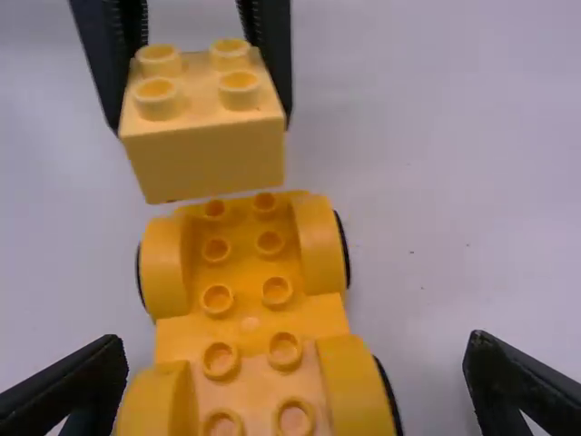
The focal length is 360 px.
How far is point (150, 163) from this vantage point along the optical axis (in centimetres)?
7.3

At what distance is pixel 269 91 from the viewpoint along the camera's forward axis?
78mm

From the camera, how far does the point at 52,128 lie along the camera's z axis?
0.191 m

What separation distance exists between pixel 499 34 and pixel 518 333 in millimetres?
213

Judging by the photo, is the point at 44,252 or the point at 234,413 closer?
the point at 234,413

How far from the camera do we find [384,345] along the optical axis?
11.0 cm

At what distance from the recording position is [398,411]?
0.097 m

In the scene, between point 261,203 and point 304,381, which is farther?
point 261,203

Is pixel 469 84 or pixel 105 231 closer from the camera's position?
pixel 105 231

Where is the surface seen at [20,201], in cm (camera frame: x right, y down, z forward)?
(-12.1, -0.9, 15.7)

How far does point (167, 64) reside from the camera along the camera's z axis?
7.9cm

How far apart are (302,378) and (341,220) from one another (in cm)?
7.1

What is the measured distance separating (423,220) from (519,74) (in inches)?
5.16

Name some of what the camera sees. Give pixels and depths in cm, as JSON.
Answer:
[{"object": "yellow block", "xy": [203, 159], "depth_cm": 7.5}]

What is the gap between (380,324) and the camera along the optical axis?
0.115 meters

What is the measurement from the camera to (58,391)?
0.069 m

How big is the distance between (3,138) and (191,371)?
0.182m

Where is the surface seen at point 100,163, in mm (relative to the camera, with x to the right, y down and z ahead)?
(-92, -28, 170)
